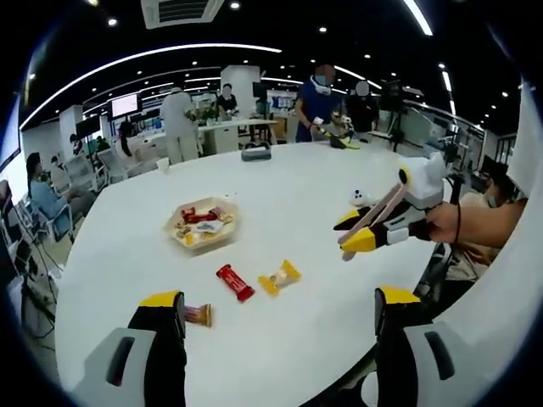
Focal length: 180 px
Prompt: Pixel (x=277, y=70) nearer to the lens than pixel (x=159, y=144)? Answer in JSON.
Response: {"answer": false}

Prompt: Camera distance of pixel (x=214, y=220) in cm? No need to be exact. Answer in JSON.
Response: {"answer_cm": 46}

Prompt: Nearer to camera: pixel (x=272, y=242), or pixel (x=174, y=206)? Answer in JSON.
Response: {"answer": "pixel (x=272, y=242)"}

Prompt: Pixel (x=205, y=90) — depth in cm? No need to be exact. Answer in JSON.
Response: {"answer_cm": 493}

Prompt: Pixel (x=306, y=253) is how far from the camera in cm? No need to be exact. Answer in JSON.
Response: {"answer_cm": 40}

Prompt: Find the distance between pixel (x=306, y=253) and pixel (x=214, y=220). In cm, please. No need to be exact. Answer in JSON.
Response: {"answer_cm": 26}

